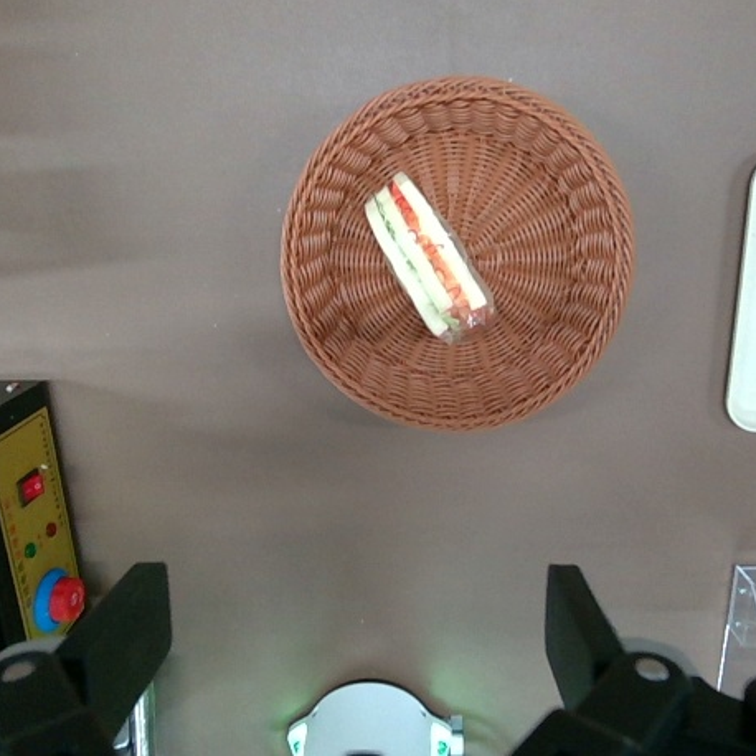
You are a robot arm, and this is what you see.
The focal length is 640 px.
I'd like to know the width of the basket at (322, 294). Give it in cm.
29.1
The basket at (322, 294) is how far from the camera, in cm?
56.9
